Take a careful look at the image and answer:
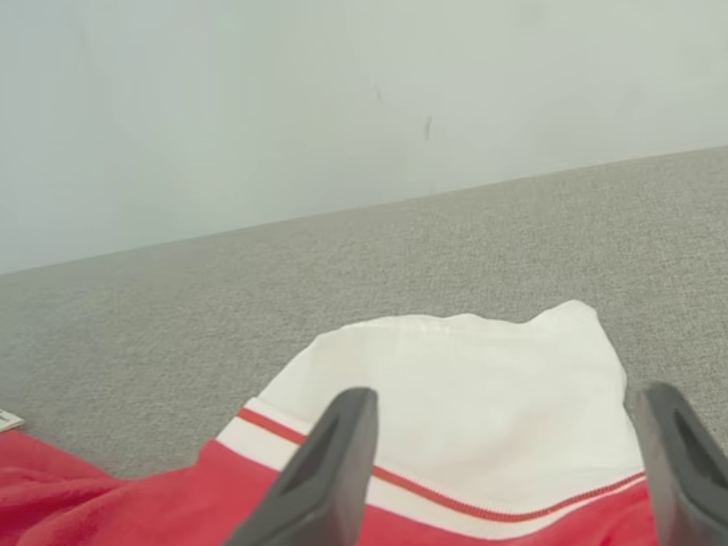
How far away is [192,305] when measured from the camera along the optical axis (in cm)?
38.5

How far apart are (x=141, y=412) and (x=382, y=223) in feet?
0.617

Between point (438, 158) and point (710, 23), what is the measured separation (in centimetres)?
25.3

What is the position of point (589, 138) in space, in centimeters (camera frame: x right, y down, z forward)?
(19.8, -12.2, 57.1)

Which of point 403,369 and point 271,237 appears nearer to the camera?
point 403,369

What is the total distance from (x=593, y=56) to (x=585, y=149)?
0.075 metres

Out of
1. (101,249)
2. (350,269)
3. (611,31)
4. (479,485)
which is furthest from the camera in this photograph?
(101,249)

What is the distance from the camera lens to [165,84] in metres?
0.654

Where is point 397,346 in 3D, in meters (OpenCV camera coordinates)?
(0.013, 0.029, 0.262)

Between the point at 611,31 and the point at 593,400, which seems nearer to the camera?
the point at 593,400

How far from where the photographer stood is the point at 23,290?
1.611 feet

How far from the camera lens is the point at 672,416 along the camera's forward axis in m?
0.090

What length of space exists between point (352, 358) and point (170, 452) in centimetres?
8.1

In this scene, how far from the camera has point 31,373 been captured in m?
0.369

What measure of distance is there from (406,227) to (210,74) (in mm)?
308

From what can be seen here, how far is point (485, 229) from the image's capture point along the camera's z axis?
0.365 meters

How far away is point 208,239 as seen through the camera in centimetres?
48.8

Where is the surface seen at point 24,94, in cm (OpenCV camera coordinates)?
(-29.2, -15.2, 69.4)

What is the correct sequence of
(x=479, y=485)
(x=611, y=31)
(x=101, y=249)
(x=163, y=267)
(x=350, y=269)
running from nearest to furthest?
1. (x=479, y=485)
2. (x=350, y=269)
3. (x=163, y=267)
4. (x=611, y=31)
5. (x=101, y=249)

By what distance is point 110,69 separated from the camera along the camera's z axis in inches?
26.04

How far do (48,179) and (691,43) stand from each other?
604mm

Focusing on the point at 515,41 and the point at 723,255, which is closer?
the point at 723,255

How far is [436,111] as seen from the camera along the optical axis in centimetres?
59.9
